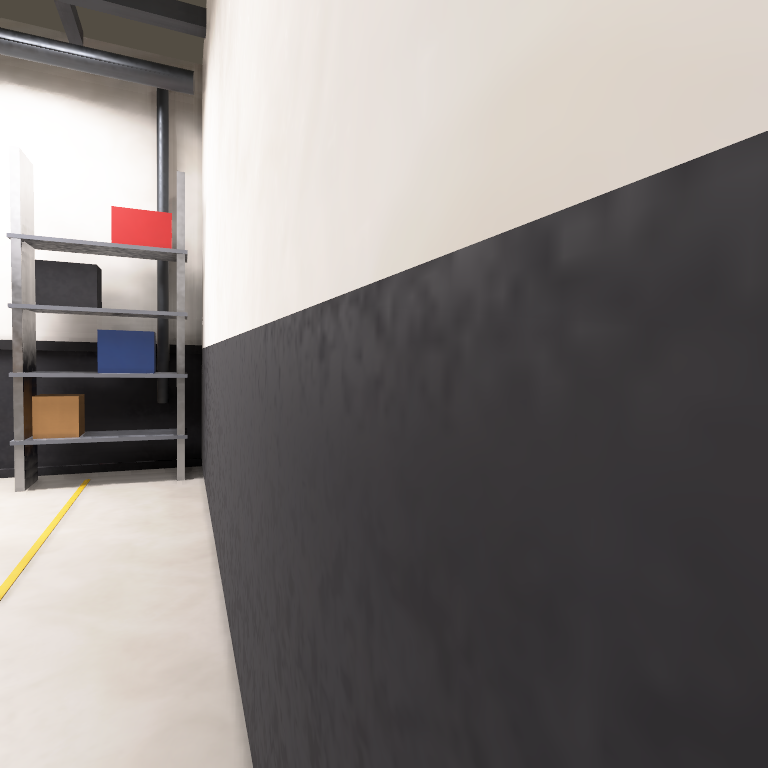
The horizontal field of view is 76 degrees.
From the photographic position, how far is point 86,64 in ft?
12.398

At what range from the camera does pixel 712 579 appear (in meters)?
0.162

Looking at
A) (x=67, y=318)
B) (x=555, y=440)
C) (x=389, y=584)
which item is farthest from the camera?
(x=67, y=318)

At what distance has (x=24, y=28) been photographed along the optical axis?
3.967 meters

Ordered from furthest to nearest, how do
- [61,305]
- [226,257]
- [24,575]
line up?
[61,305], [24,575], [226,257]

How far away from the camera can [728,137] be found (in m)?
0.158

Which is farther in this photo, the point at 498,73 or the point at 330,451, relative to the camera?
the point at 330,451

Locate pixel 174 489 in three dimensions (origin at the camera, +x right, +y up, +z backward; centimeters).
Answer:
(-161.2, -81.2, -375.8)

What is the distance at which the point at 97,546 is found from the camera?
2614 millimetres

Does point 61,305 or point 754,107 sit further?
point 61,305

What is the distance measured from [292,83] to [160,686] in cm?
169.3

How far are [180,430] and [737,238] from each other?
4268mm

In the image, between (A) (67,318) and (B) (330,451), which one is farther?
(A) (67,318)

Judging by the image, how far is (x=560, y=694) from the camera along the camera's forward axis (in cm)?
22.8

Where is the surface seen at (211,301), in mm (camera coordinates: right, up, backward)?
(-1072, 513, -3035)

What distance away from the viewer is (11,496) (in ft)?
11.444

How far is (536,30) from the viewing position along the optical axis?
0.243m

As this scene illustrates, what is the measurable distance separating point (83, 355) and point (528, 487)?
4.795 m

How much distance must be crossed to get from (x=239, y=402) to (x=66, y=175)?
12.742ft

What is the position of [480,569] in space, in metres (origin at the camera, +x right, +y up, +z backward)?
(0.057, -0.110, -0.289)

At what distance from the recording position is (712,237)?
0.162 metres

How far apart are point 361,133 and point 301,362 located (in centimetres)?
34.1

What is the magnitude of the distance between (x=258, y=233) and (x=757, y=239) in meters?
1.116
